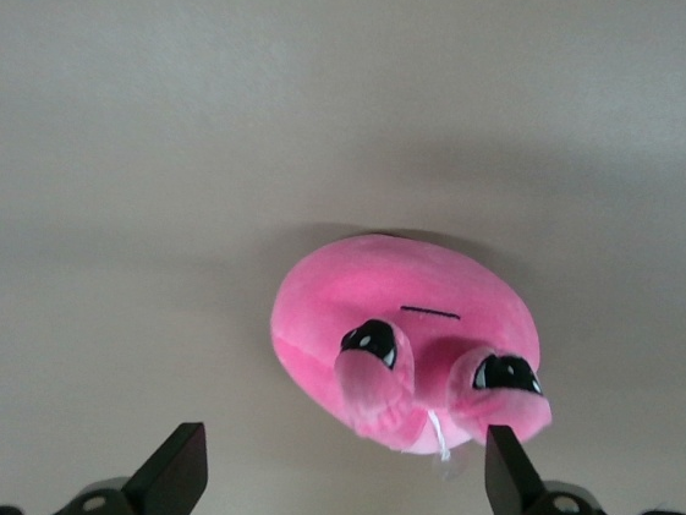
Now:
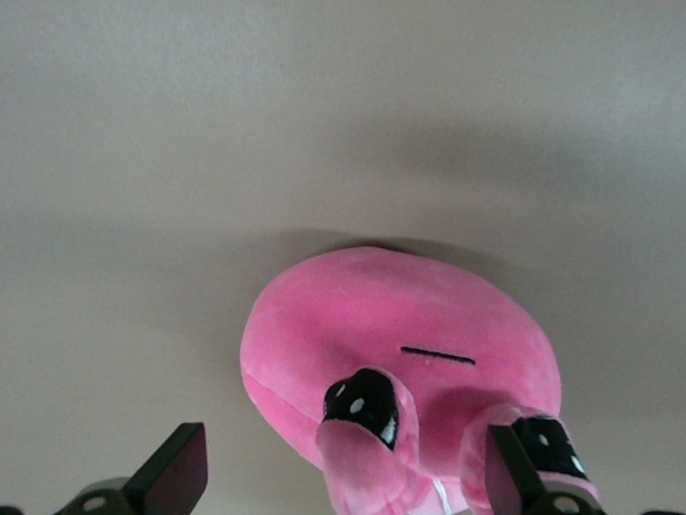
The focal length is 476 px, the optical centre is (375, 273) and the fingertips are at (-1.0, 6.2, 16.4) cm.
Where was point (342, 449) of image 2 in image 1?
[354, 367]
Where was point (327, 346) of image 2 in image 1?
[342, 308]
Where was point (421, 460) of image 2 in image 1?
[416, 387]
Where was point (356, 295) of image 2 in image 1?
[364, 268]
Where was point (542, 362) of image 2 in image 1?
[518, 322]
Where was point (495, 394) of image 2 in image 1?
[476, 341]
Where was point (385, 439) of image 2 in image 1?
[386, 362]
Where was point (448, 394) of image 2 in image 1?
[437, 341]
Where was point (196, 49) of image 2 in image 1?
[230, 76]
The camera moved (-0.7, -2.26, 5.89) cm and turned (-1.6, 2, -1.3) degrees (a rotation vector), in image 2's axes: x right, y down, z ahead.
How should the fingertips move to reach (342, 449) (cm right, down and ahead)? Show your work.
Match in image 1: (354, 367)
Lens distortion: small
With the camera's turn undone = (354, 367) rotated by (1.6, -2, 1.3) degrees = (335, 353)
Shift in y = 353 - 449 = -96 px
Pixels from centre = 353 - 273 = 80 px
Depth = (focal length * move down - pixels from centre * move ahead) / shift = (476 * (-2.26) - 80 * 5.89) / (-96) = (-1075.76 - 471.2) / (-96) = -1546.96 / (-96) = 16.1 cm
Right of the camera = (x - centre x) * depth / focal length = (342 - 375) * 16.1 / 476 = -1.1 cm
Down from the camera = (y - centre y) * depth / focal length = (449 - 273) * 16.1 / 476 = 6.0 cm
Offset = (right, down, depth) - fingertips = (-1.1, 6.0, 16.1) - (-1.0, 6.2, 16.4) = (-0.1, -0.2, -0.3) cm
Between the fingers? yes
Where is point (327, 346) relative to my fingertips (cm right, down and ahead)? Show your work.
Match in image 1: (342, 308)
Lens distortion: small
With the camera's turn undone = (342, 308) rotated by (1.6, -2, 1.3) degrees = (325, 294)
Shift in y = 294 - 346 = -52 px
Pixels from centre = 294 - 273 = 21 px
Depth = (focal length * move down - pixels from centre * move ahead) / shift = (476 * (-2.26) - 21 * 5.89) / (-52) = (-1075.76 - 123.69) / (-52) = -1199.45 / (-52) = 23.1 cm
Right of the camera = (x - centre x) * depth / focal length = (327 - 375) * 23.1 / 476 = -2.3 cm
Down from the camera = (y - centre y) * depth / focal length = (346 - 273) * 23.1 / 476 = 3.5 cm
Offset = (right, down, depth) - fingertips = (-2.3, 3.5, 23.1) - (-1.0, 6.2, 16.4) = (-1.3, -2.7, 6.7) cm
Between the fingers? no
